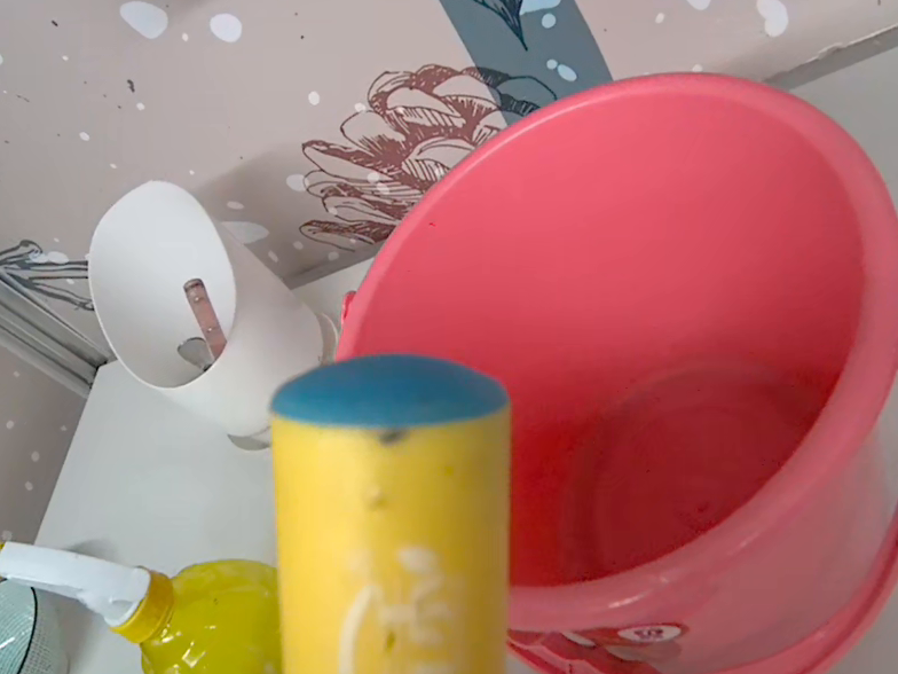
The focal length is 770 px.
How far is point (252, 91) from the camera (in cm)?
62.4
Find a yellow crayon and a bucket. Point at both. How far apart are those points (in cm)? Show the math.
Yellow crayon: at (391, 428), depth: about 7.1 cm
Bucket: at (658, 256), depth: about 37.3 cm
Gap across the image: about 12.3 cm
Depth gap = 37.3 - 7.1 = 30.2 cm
Straight-line distance = sqrt(gap across the image^2 + depth gap^2) = sqrt(12.3^2 + 30.2^2) = 32.6 cm
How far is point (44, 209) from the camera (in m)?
0.73
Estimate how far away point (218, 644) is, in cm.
38.8
